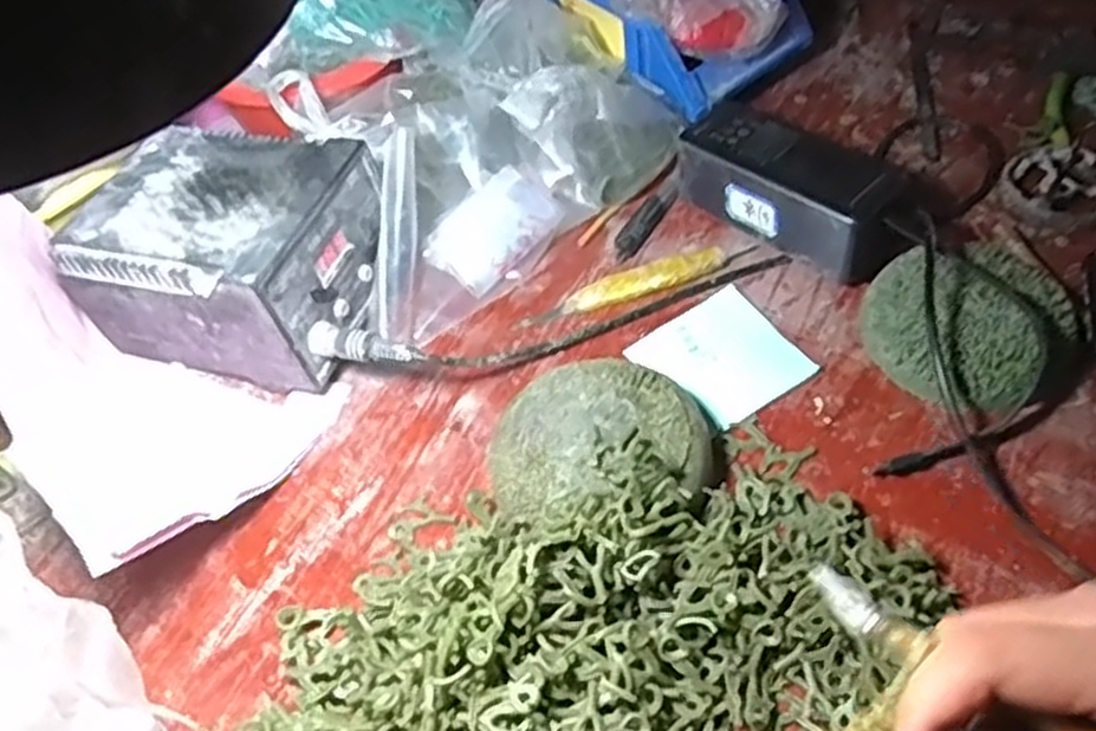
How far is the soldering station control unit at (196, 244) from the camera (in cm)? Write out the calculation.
Opposite edges: (52, 259), (376, 259)
Physical size ≈ 18.2 cm
Size in pixels = 376 - 52 = 324 px
Focal length ≈ 880 px
Distance from the camera = focal length × physical size / size in pixels = 880 × 18.2 / 324 = 49.4 cm
